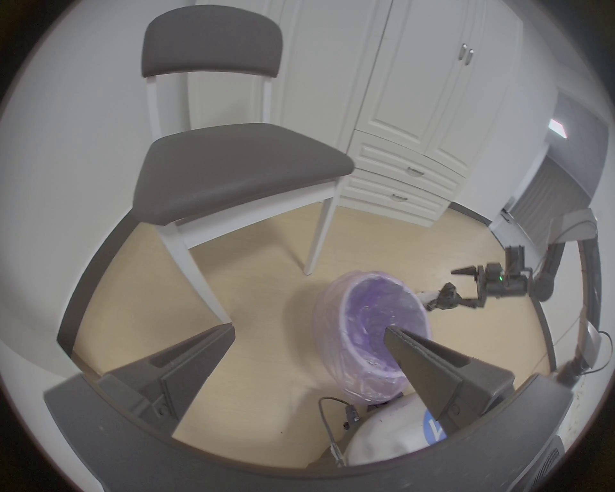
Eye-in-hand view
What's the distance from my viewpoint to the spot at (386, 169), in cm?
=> 77.4 cm
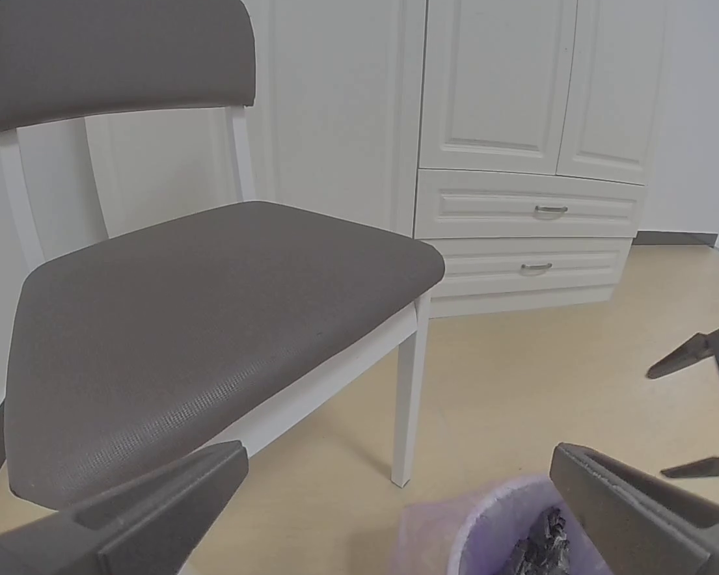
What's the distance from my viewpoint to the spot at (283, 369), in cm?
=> 20.0 cm
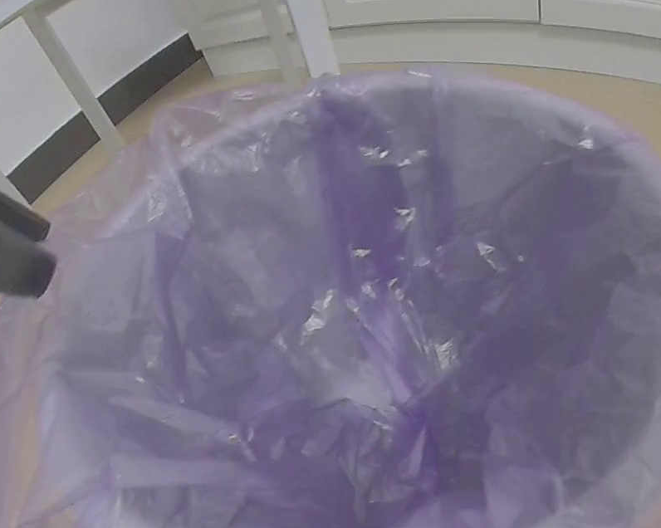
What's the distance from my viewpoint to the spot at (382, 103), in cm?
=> 20.5 cm
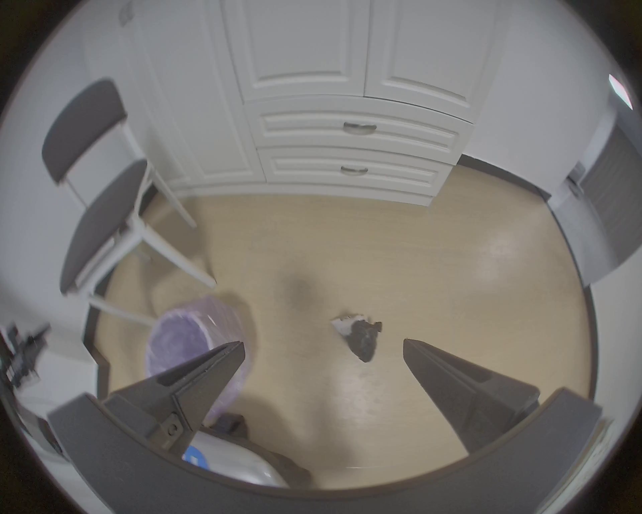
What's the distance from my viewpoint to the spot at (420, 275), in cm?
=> 60.7 cm
